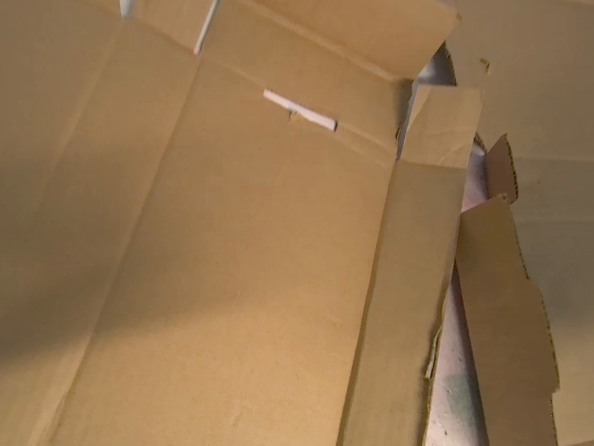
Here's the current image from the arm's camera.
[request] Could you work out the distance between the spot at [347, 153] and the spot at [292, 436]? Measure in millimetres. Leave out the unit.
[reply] 182
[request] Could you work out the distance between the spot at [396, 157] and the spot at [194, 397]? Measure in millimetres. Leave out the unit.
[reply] 215
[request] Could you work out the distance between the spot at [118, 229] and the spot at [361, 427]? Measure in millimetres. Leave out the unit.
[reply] 186
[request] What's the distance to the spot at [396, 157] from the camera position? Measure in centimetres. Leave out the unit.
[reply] 29.6
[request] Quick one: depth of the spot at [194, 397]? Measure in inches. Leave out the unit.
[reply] 7.4
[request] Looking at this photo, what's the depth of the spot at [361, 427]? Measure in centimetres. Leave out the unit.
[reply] 22.3
